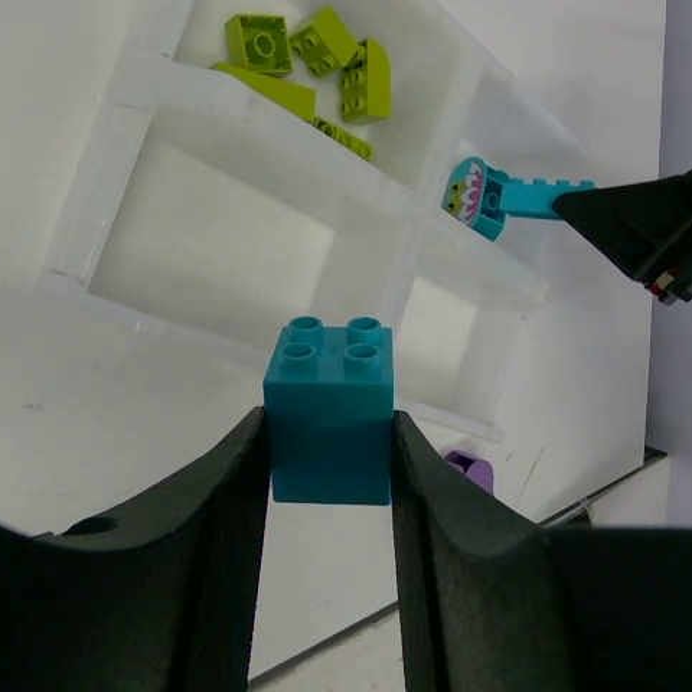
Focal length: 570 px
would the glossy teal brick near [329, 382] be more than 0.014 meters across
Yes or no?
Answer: yes
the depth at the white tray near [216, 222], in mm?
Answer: 351
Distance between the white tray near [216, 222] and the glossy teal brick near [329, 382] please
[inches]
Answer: 9.8
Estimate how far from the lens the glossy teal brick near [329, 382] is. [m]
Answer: 0.131
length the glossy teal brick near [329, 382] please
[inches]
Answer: 1.8
